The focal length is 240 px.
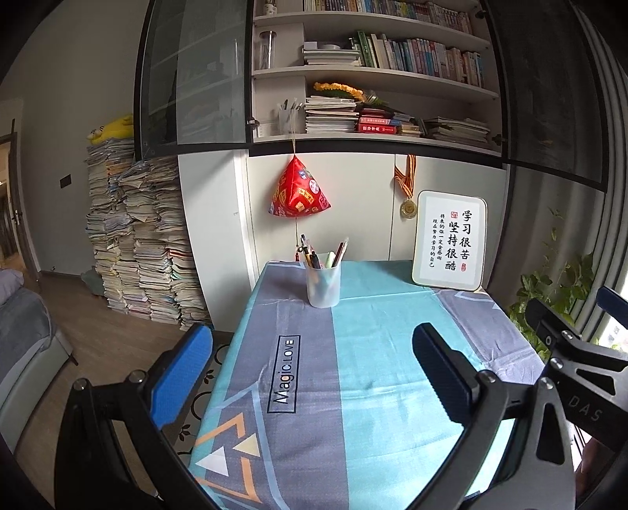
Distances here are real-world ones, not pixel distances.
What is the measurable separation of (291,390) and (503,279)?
107.5 cm

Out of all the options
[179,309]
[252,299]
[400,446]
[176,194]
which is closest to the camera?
[400,446]

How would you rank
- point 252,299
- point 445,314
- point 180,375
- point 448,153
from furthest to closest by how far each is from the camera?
1. point 448,153
2. point 252,299
3. point 445,314
4. point 180,375

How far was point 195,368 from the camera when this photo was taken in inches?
3.44

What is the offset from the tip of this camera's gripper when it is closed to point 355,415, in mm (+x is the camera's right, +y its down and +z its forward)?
(53, 176, 136)

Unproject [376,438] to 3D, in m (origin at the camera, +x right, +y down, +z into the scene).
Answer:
(0.076, 0.227, 0.230)

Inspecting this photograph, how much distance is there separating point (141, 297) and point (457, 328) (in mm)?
1472

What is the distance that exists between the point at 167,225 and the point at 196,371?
103.5 centimetres

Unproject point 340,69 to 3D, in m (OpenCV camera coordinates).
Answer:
(0.086, -0.653, 0.654)

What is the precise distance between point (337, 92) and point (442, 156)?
459 millimetres

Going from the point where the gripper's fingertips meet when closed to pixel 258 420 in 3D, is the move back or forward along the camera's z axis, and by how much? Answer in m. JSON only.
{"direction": "forward", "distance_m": 0.128}

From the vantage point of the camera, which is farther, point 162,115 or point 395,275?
point 395,275

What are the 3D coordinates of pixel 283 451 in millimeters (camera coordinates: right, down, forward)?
(-39, 236, 217)

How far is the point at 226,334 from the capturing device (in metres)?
1.05

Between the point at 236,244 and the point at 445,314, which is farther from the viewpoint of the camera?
the point at 236,244

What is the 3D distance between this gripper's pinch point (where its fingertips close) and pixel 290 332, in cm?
31.7

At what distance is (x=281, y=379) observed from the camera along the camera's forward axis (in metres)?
0.33

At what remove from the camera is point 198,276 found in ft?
3.01

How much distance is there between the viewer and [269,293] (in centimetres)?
54.3

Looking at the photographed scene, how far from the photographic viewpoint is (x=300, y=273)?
2.076 feet

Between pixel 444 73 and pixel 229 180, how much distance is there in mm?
993

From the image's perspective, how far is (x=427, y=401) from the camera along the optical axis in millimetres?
270

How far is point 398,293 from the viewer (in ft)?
1.74

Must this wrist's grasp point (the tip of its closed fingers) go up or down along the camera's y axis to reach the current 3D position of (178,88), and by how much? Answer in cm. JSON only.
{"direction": "up", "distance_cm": 39.8}

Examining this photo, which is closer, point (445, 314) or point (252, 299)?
point (445, 314)

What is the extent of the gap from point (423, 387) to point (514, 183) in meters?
0.97

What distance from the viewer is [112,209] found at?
0.92 meters
